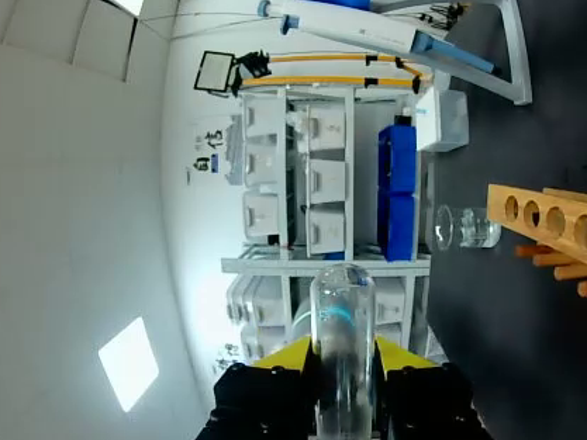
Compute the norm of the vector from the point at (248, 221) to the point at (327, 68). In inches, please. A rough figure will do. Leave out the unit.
53

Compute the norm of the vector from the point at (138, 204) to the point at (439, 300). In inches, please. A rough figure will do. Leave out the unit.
94

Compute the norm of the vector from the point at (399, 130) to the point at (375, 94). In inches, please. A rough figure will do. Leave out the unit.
25

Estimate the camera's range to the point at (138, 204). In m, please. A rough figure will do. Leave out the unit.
2.28

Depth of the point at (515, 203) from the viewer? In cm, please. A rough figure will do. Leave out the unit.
20

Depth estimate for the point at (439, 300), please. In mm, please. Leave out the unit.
610

